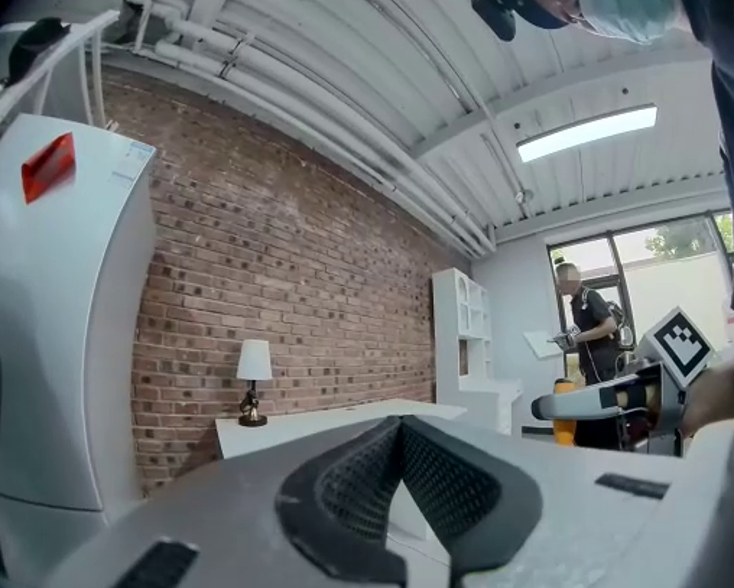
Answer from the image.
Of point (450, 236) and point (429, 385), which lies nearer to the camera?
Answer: point (429, 385)
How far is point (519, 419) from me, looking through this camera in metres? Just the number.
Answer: 2.10
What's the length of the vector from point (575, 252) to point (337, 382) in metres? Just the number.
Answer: 3.74
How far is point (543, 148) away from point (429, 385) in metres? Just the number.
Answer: 2.40
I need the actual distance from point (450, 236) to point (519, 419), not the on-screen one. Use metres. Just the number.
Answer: 2.61
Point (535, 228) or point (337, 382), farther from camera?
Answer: point (535, 228)
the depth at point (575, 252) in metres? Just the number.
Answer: 2.42
